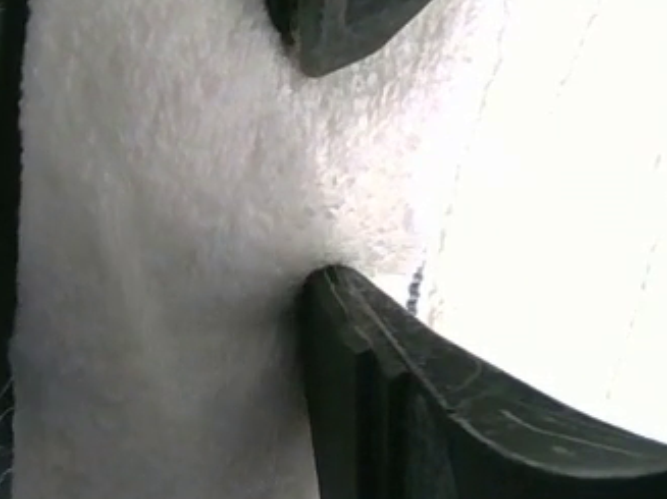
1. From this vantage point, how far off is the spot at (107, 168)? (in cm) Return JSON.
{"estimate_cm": 13.2}
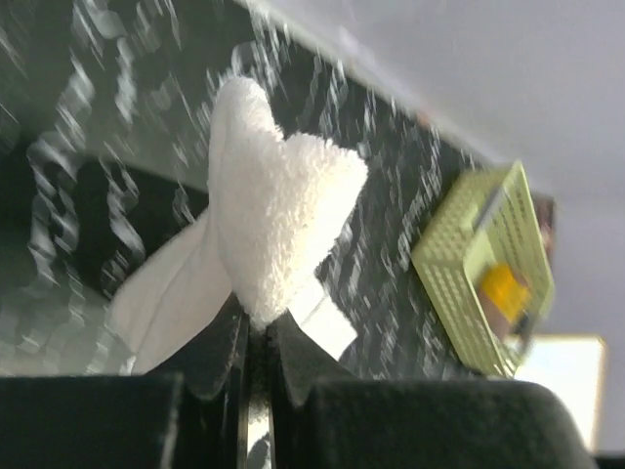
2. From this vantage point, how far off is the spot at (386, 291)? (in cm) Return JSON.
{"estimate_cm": 58.2}
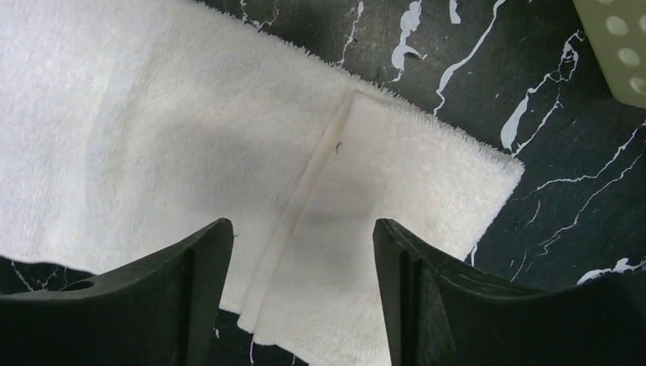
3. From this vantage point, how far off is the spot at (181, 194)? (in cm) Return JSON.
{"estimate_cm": 17.9}
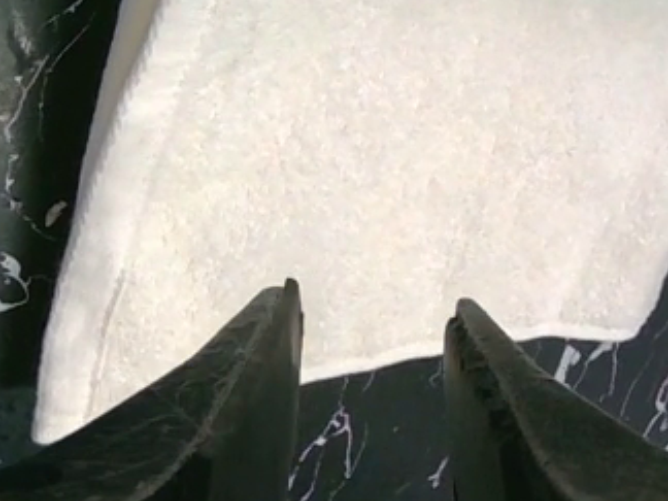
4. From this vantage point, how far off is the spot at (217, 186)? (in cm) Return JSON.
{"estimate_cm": 22.4}
